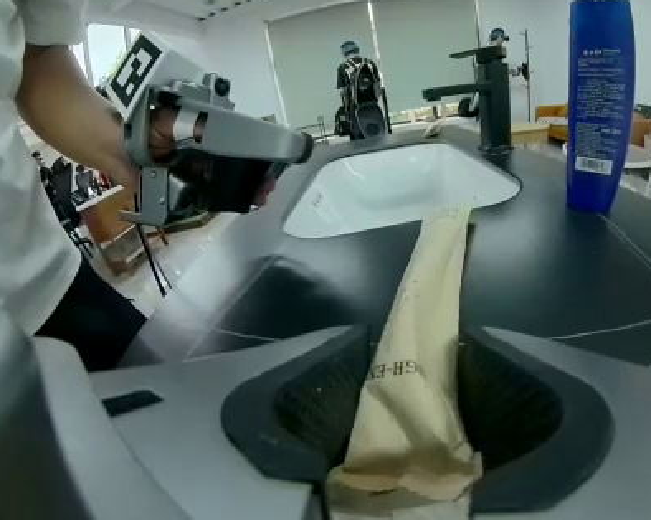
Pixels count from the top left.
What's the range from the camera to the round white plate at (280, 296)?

The camera can't see the round white plate from here.

Report the depth value at pixel (385, 294).

~16.0 cm.

Estimate the distance between the camera and pixel (233, 93).

~386.2 cm.

